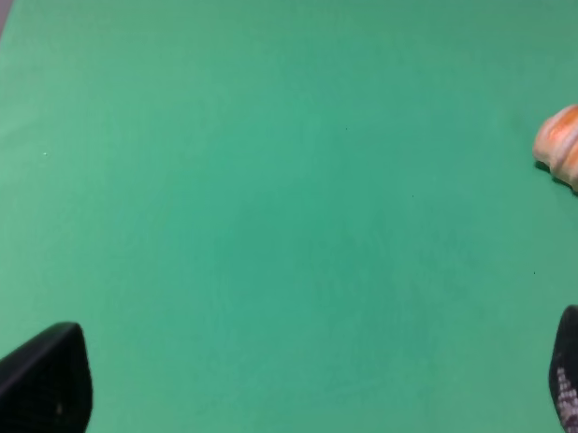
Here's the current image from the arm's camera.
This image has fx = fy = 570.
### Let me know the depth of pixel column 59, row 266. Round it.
Estimated at 15 in.

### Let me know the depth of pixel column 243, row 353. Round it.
Estimated at 14 in.

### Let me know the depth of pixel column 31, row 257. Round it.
Estimated at 15 in.

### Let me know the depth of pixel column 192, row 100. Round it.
Estimated at 18 in.

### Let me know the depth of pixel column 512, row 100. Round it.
Estimated at 18 in.

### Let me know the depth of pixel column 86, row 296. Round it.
Estimated at 15 in.

